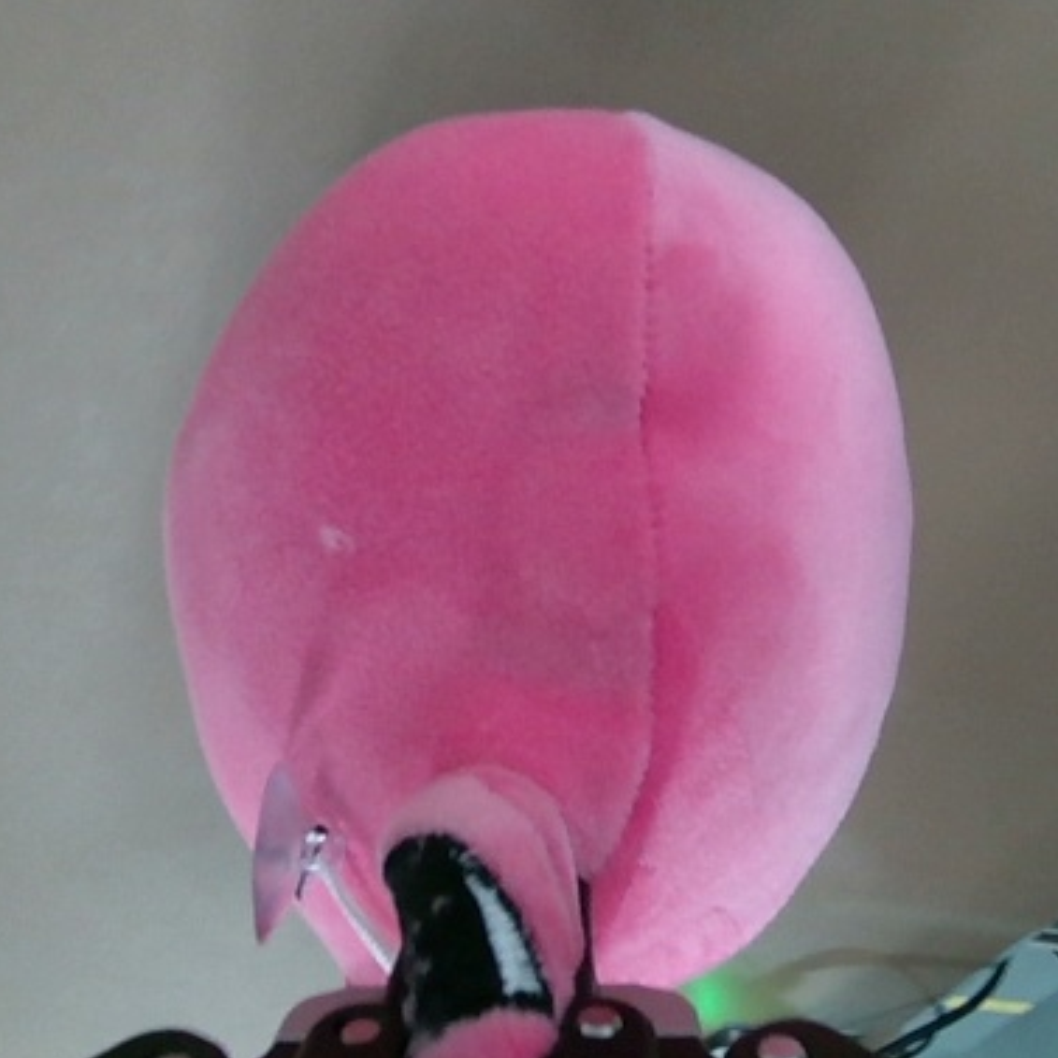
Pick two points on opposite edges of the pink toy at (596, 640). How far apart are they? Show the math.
True size ≈ 12.2 cm
Opposite edges: (199, 720), (906, 578)
Size in the image = √((906 − 199)² + (720 − 578)²) = 721 px
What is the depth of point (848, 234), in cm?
48.0
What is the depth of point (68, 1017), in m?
0.924
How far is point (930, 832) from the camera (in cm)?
84.6
